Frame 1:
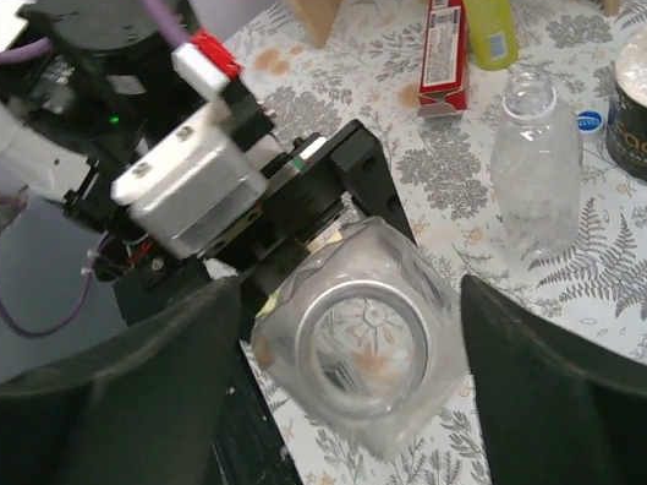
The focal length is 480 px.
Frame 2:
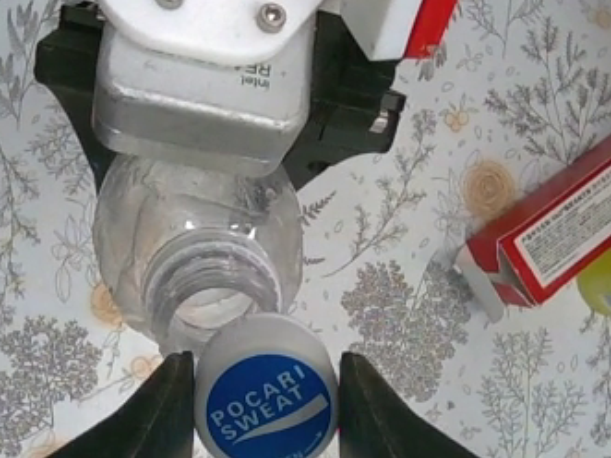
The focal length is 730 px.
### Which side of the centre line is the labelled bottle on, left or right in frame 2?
left

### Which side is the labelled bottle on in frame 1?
right

